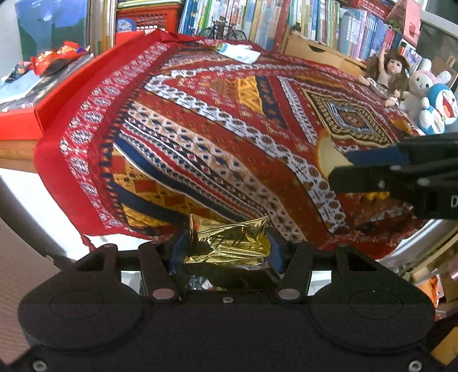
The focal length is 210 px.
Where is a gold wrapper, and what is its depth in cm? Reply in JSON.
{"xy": [234, 244], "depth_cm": 14.2}
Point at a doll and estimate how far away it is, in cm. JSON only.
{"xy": [388, 73], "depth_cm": 58.6}
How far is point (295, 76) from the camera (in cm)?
51.1
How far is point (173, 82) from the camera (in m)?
0.352
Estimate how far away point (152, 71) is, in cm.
37.8
